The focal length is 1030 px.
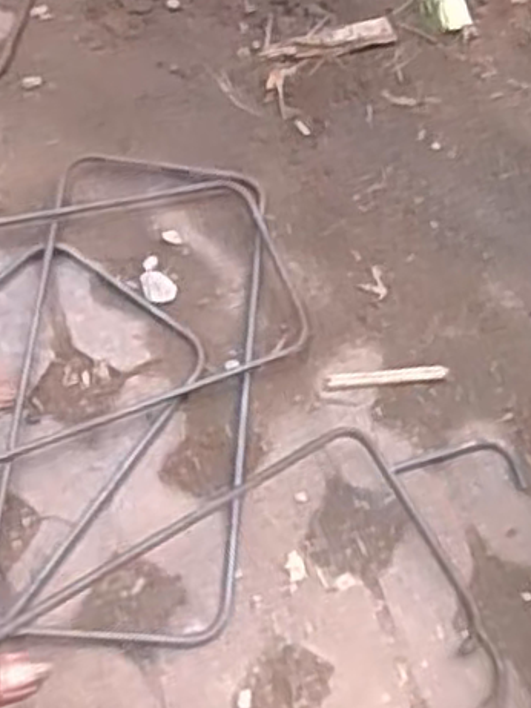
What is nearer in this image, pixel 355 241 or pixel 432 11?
pixel 355 241

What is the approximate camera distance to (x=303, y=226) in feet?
2.610

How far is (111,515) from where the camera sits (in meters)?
0.700

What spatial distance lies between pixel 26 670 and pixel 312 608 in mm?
239

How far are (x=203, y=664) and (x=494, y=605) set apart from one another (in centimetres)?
19.0

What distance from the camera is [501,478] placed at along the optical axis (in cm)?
72.0

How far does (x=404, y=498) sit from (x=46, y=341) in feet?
0.894

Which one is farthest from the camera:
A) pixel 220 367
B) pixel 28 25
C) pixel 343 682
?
pixel 28 25

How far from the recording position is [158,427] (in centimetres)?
72.0

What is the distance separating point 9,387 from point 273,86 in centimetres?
33.0

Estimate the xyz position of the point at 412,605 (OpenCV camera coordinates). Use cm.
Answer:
(9.5, 15.9, 68.5)

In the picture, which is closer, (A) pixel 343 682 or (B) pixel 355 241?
(A) pixel 343 682

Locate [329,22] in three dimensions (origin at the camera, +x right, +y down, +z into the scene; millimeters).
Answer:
(56, -293, 878)

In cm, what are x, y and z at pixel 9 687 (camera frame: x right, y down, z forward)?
(-11.1, 14.3, 48.1)

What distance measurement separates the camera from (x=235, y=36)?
0.872m

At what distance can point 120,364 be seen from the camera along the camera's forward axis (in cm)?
74.5

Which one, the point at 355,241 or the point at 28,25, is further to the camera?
the point at 28,25

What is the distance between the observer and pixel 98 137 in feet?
2.699

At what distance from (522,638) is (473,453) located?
12.2 cm

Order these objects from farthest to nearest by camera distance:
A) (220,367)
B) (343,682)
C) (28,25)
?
1. (28,25)
2. (220,367)
3. (343,682)

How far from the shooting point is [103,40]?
867 mm

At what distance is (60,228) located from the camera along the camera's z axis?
77.9 cm

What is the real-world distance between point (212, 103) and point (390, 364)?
27.3 centimetres
